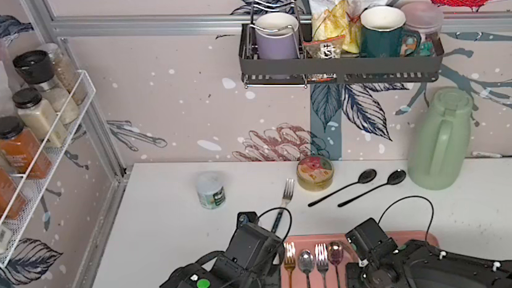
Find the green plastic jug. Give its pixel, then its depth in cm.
(438, 150), 102.2 cm
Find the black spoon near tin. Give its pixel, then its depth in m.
(369, 174), 1.203 m
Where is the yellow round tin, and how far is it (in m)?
(315, 173), 1.170 m
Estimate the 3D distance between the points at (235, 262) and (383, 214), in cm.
42.1
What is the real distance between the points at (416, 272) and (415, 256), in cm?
2.8
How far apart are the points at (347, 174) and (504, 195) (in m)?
0.413
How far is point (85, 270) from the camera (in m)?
1.086
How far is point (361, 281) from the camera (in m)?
0.870
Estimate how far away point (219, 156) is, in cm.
126.4
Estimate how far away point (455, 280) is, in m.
0.620
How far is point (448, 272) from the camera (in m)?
0.628
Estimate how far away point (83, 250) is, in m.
1.119
